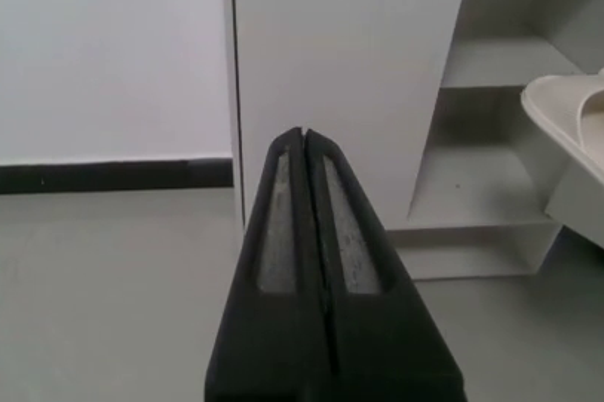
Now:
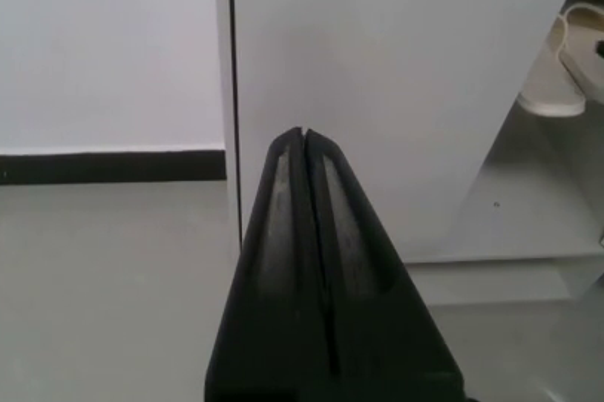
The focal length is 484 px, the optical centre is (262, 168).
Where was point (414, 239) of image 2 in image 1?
[384, 203]
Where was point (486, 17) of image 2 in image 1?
[408, 10]
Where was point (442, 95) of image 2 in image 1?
[388, 71]
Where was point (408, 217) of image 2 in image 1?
[376, 180]
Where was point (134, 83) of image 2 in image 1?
[156, 98]
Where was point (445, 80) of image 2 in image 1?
[388, 59]
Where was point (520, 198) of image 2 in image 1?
[473, 179]
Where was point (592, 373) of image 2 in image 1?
[550, 328]
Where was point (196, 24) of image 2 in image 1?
[206, 47]
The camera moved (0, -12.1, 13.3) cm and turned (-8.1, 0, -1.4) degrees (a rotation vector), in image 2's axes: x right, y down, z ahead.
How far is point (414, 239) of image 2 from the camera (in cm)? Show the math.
Match in image 1: (384, 203)
Lens distortion: small
With the camera's turn undone = (384, 203) rotated by (8.1, 0, 1.4) degrees = (384, 137)
Shift in y = 137 - 239 = -102 px
Pixels from centre = 137 - 168 = -31 px
Depth = (focal length × move down - pixels from centre × move ahead) / shift = (484 × (-12.1) - (-31) × 13.3) / (-102) = (-5856.4 - (-412.3)) / (-102) = -5444.1 / (-102) = 53.4 cm
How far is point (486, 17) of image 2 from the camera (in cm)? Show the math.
Match in image 1: (408, 10)
Lens distortion: small
With the camera's turn undone = (408, 10) rotated by (8.1, 0, 1.4) degrees = (421, -66)
Shift in y = -66 - 17 = -83 px
Pixels from centre = -66 - 168 = -234 px
Depth = (focal length × move down - pixels from centre × move ahead) / shift = (484 × (-12.1) - (-234) × 13.3) / (-83) = (-5856.4 - (-3112.2)) / (-83) = -2744.2 / (-83) = 33.1 cm
